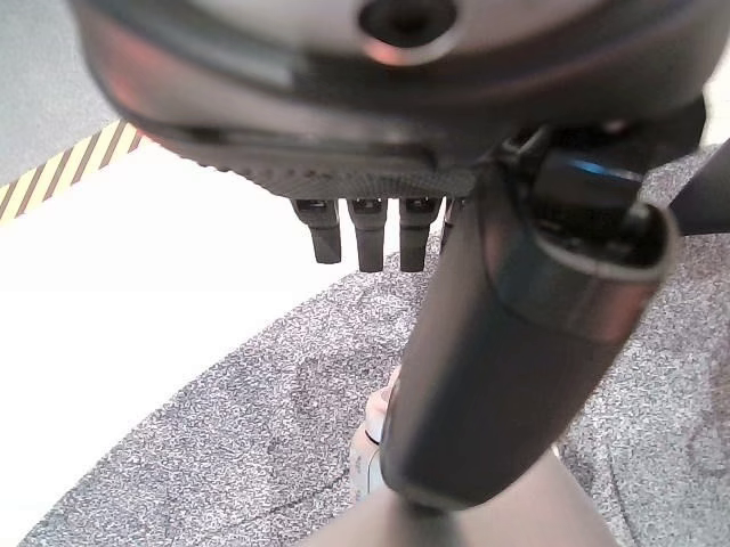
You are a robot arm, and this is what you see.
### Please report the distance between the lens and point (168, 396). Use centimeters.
50.6 cm

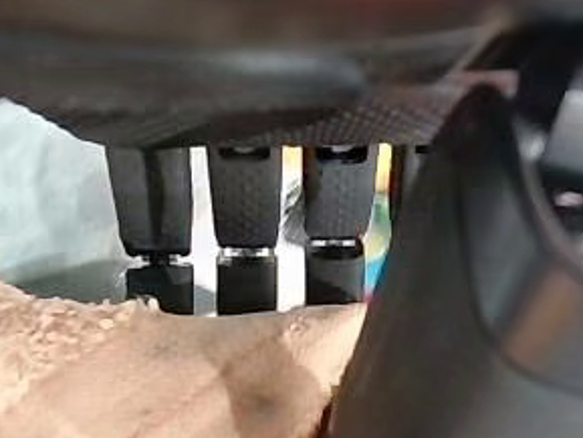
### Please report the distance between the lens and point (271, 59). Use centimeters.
5.8 cm

